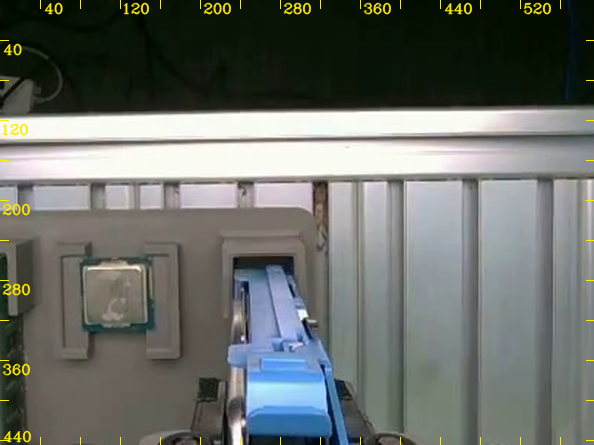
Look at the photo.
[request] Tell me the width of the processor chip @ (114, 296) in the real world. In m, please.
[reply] 0.035 m
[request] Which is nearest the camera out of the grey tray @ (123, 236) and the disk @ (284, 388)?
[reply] The disk
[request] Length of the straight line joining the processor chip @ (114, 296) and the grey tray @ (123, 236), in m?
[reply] 0.031 m
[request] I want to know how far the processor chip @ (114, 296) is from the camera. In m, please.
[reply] 0.291 m
